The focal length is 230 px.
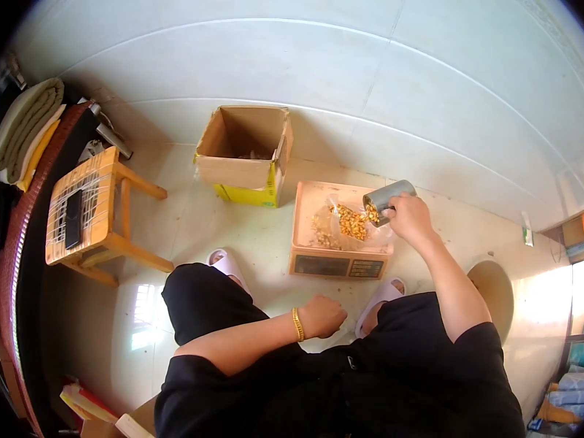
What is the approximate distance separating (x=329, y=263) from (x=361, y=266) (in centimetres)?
11.1

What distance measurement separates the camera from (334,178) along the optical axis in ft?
3.14

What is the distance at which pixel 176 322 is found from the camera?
295 mm

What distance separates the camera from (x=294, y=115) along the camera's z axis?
671 mm

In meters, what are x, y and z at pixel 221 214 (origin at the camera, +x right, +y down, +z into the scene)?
(-0.267, -0.019, 0.833)

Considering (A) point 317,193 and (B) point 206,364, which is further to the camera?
(A) point 317,193

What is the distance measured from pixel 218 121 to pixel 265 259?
1.621 feet

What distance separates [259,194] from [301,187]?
142mm

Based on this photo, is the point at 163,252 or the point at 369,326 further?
the point at 163,252

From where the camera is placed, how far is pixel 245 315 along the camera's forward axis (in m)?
0.35

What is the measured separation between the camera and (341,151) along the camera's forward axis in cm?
82.5

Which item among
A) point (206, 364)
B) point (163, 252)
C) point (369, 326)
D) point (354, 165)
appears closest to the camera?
point (206, 364)

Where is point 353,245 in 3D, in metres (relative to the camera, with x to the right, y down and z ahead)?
(0.189, 0.080, 0.675)

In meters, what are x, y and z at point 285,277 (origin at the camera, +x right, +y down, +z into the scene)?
(-0.022, 0.201, 0.758)

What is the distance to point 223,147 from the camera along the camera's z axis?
2.552ft

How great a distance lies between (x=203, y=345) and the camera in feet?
0.86

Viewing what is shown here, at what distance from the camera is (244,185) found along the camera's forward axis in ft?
2.03

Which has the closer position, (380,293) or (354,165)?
(380,293)

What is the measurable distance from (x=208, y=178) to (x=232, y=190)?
0.436ft

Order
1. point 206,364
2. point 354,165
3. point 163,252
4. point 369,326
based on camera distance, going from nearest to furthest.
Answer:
point 206,364 → point 369,326 → point 163,252 → point 354,165

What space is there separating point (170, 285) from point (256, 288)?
0.47 m

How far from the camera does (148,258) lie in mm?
537

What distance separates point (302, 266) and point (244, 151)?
482mm
